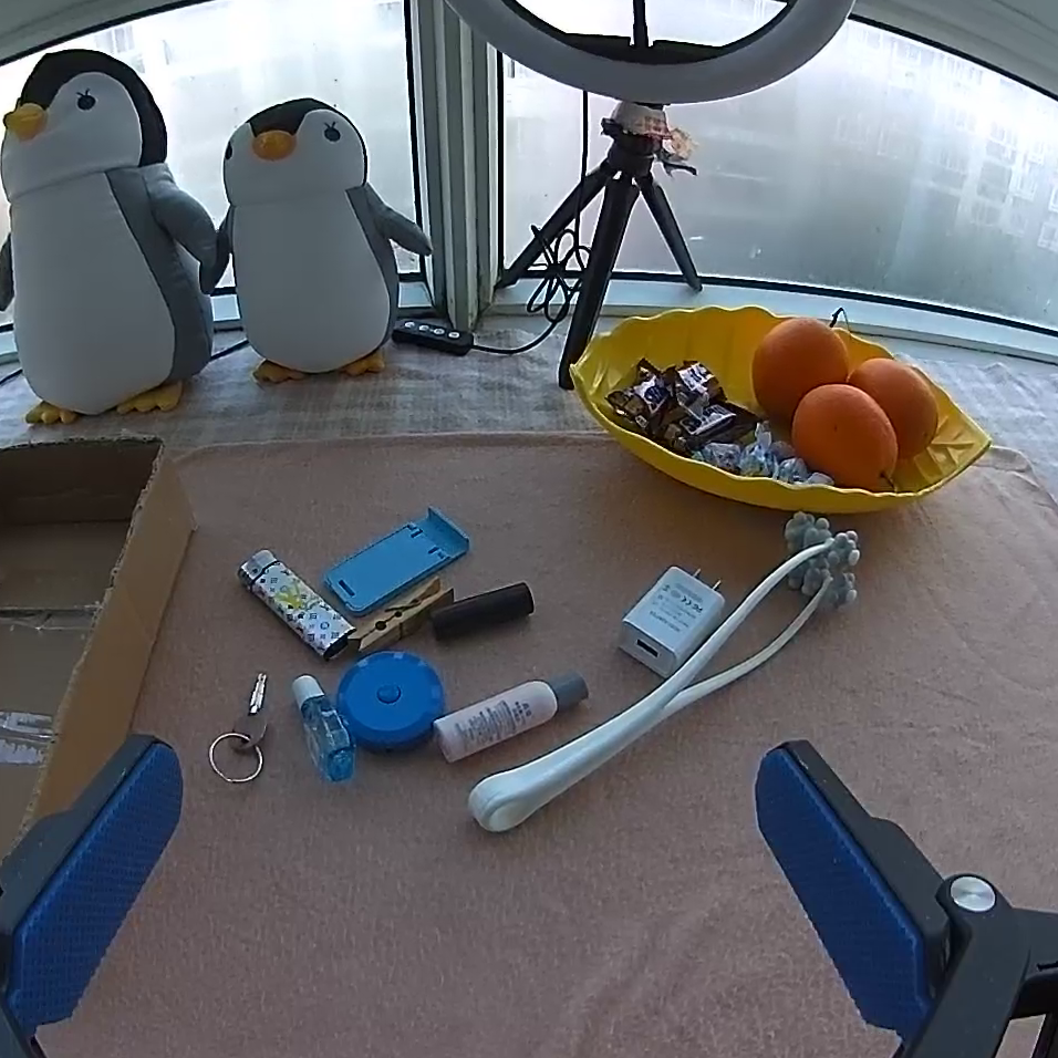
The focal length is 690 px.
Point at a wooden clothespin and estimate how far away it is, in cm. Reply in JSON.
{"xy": [397, 618], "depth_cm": 34.2}
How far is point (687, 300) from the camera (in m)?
0.563
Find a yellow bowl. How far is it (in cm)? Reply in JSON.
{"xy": [717, 338], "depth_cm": 48.3}
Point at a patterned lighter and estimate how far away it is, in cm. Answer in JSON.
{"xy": [269, 578], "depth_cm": 35.9}
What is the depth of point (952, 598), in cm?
34.5
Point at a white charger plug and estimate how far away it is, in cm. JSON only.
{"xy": [674, 618], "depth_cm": 32.0}
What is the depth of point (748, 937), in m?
0.230
